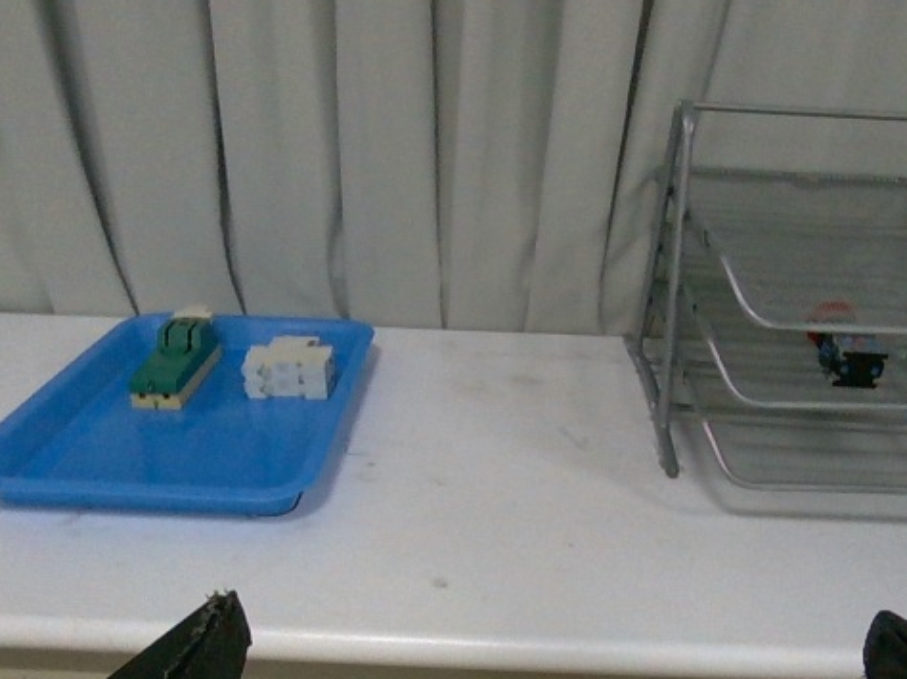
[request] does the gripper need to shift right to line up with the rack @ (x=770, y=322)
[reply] Yes.
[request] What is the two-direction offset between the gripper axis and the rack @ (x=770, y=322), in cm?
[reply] 17.5 centimetres right and 10.2 centimetres down.
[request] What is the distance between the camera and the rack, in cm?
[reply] 47.2 centimetres.
